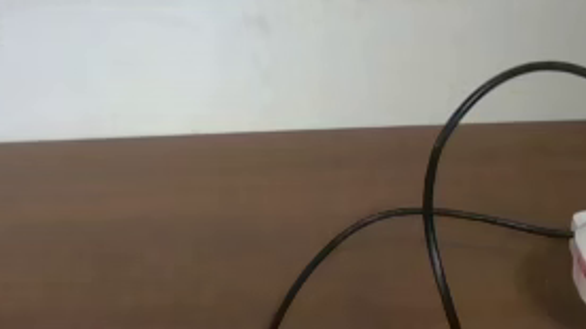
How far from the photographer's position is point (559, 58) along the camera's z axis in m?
0.582

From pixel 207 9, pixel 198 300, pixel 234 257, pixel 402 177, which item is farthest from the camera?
pixel 207 9

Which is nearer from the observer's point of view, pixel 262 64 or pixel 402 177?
pixel 402 177

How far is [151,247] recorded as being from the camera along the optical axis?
0.477 m

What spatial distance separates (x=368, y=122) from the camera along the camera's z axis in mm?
624

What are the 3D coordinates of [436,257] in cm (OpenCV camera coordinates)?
(8.5, 5.5, 39.9)

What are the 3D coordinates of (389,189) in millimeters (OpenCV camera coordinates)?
(74, 20, 517)

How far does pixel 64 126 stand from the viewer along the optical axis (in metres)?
0.655

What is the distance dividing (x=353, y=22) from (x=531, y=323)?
0.316 m

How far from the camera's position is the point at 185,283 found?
43.3cm

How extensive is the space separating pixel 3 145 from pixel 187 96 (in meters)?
0.180

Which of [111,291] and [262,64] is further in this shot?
[262,64]

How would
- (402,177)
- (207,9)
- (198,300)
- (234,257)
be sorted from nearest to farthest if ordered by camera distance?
(198,300) → (234,257) → (402,177) → (207,9)

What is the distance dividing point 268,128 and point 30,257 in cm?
23.9

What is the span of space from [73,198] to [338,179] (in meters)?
0.206

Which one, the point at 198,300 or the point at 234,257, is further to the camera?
the point at 234,257

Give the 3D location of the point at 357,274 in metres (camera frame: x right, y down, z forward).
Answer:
(0.041, 0.069, 0.422)

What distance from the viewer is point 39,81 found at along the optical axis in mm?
639

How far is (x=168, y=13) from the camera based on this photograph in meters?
0.601

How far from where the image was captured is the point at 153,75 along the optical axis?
625mm

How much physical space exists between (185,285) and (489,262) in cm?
19.0

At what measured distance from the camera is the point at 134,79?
0.629m

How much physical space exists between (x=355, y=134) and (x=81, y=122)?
0.812ft
